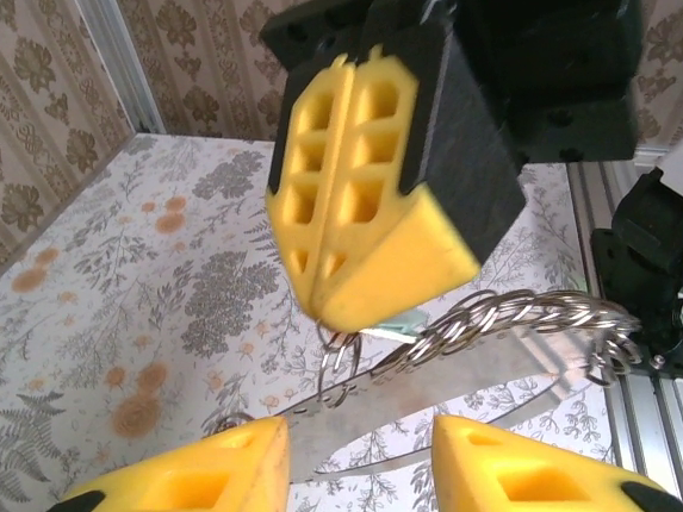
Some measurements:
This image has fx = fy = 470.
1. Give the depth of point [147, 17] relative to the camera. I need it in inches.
The camera is 29.0 inches from point [147, 17].
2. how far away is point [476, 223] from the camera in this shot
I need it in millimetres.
113 millimetres or so.
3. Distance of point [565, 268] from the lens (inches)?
I'd say 21.1 inches.
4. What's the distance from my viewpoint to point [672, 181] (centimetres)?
38.2 centimetres, roughly.
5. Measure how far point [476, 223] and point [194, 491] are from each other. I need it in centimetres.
Roughly 8.3 centimetres in a straight line.
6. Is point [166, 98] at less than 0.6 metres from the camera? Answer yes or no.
No
